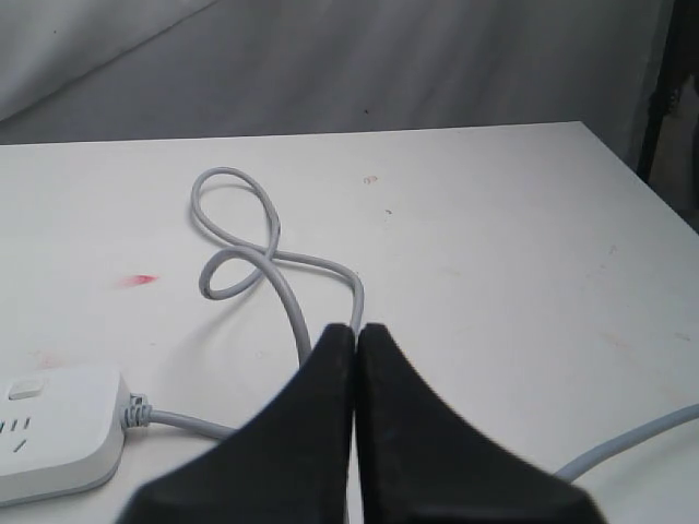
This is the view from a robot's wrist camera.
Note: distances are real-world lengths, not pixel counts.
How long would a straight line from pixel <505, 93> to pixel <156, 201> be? Looks like 26.9 inches.
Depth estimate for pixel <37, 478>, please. It's roughly 10.4 inches from the lens.
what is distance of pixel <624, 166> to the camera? Somewhere near 23.2 inches.
